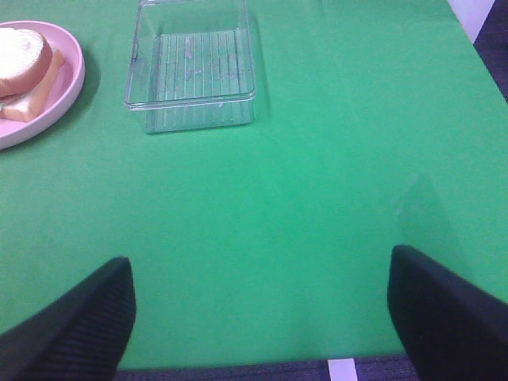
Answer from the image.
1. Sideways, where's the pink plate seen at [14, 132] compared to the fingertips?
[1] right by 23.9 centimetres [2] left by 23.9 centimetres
2
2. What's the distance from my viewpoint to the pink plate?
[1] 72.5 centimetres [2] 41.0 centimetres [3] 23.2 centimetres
2
